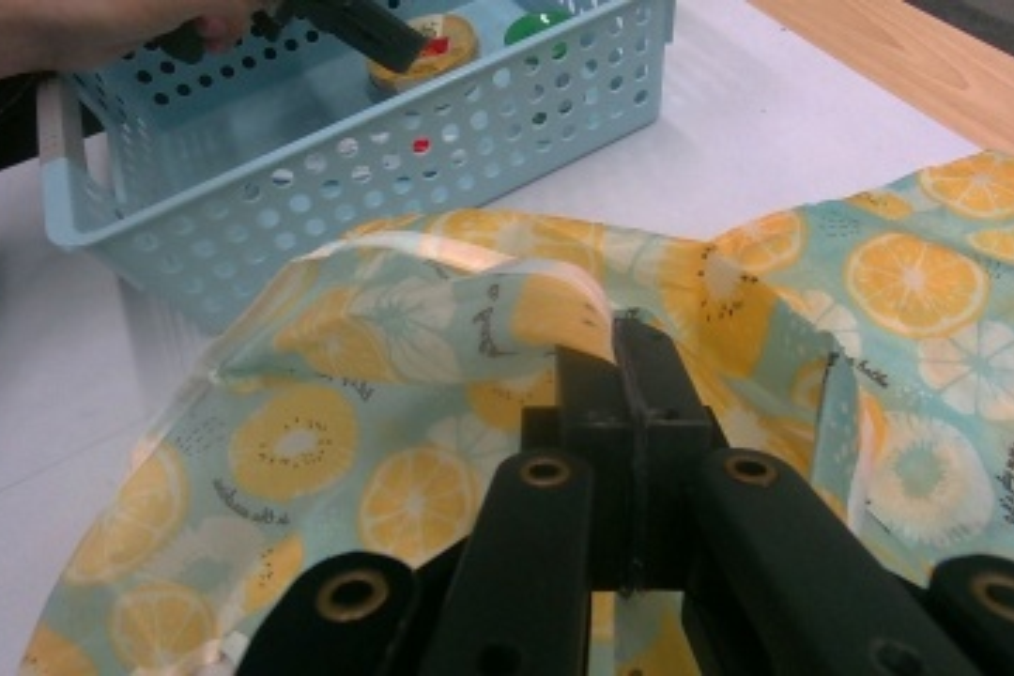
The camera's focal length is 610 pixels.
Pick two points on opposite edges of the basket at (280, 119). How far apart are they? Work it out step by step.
Real size: about 28.2 cm
Opposite edges: (46, 217), (660, 94)
Size in the image = sqrt((660 - 46)^2 + (217 - 94)^2) = 626 px
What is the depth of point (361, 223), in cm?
29.1
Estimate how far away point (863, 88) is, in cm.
33.6
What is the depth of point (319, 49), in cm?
40.8
